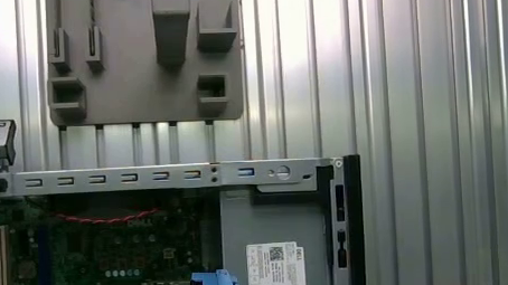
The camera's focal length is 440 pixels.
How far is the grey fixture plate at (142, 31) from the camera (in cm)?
45.8
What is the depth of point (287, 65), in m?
0.492
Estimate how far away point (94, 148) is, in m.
0.479
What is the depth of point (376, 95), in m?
0.497
